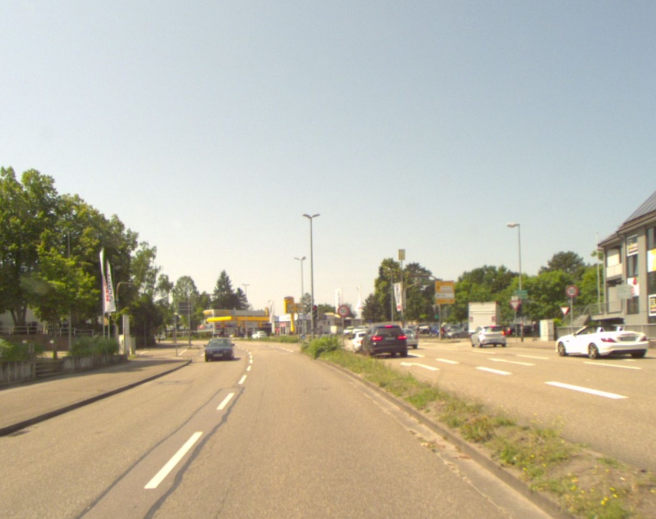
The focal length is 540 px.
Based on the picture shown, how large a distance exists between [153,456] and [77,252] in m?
61.6

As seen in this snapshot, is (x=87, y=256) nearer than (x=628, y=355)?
No

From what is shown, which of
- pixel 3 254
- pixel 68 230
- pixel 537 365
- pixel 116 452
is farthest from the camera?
pixel 68 230

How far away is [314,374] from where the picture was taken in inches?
764

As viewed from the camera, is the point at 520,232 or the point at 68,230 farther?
the point at 68,230

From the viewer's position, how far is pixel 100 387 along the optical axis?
53.6 ft

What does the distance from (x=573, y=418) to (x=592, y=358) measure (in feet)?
45.5

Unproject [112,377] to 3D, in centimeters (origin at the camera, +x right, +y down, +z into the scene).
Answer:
(-838, 460, 1985)

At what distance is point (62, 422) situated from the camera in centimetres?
1055

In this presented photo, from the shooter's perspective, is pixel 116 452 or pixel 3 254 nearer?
pixel 116 452

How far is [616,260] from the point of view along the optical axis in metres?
47.0

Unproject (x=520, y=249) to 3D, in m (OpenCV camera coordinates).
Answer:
(16.19, -0.56, 47.22)

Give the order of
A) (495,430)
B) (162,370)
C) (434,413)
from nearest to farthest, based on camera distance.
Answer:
1. (495,430)
2. (434,413)
3. (162,370)

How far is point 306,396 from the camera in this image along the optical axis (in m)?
13.5

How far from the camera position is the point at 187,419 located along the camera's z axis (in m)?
10.3

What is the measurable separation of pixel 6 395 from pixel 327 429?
11.3 meters

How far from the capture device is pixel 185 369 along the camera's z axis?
2565 cm

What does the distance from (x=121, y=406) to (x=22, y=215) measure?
58491 millimetres

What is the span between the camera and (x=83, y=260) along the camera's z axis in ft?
202

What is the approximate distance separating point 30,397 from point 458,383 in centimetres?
1180

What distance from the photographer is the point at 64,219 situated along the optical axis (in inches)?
2479

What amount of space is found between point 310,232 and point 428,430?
35378 mm

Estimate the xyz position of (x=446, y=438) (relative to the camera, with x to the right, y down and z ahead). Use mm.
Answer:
(1611, 2482, 7178)
